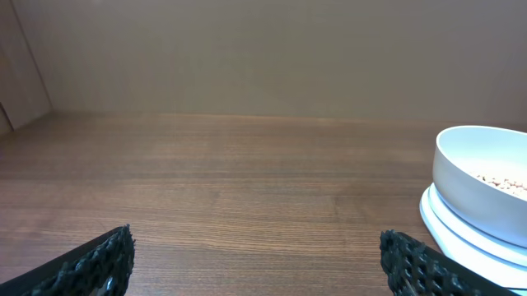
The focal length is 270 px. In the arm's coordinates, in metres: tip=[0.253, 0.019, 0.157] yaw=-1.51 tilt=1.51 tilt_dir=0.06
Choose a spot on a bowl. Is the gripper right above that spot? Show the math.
Bowl: pixel (482, 188)
Where the gripper would land: below the picture
Error right in the picture: about 0.200 m
Error up in the picture: about 0.124 m
Picture right, in the arm's axes = (cos(yaw), sin(yaw)) = (cos(-1.51), sin(-1.51)) = (0.061, -0.998)
Picture up, in the arm's axes = (-sin(yaw), cos(yaw)) = (0.998, 0.061)
Move = error right * picture right + error up * picture up = 0.200 * (0.061, -0.998) + 0.124 * (0.998, 0.061) = (0.136, -0.192) m
Target = tip + move = (0.253, 0.019) + (0.136, -0.192) = (0.389, -0.173) m
Distance to move = sqrt(0.136^2 + (-0.192)^2) = 0.235 m
Lined up (within 0.02 m)? 0.235 >= 0.02, so no
